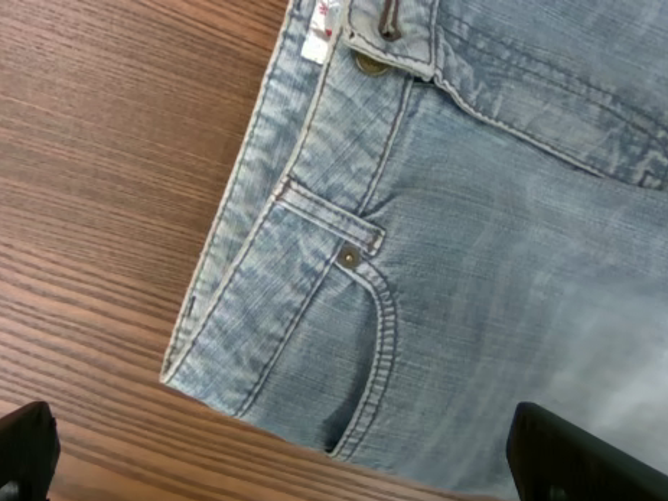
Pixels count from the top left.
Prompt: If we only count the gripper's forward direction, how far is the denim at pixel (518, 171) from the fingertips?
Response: Approximately 146 millimetres

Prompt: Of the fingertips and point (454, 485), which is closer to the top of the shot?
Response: The fingertips

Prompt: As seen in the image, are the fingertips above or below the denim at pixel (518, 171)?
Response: Below

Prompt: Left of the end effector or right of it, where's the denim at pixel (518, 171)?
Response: Right

